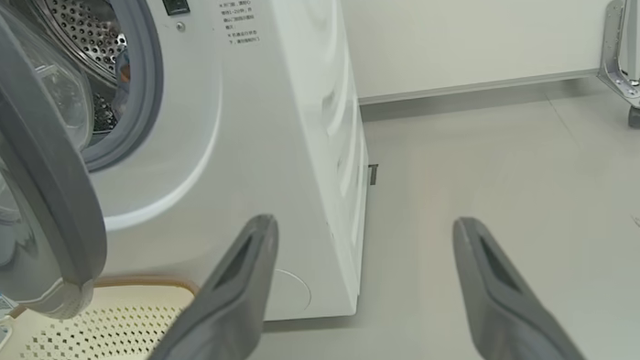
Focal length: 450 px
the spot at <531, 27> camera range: 98.7 centimeters.
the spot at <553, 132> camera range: 99.1 centimeters.
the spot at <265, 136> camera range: 47.6 centimeters.
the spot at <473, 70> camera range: 104.7 centimeters.
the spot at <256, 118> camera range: 46.7 centimeters.
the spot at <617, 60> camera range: 100.6 centimeters.
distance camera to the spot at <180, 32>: 44.6 centimeters.
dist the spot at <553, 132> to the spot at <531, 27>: 23.0 centimeters.
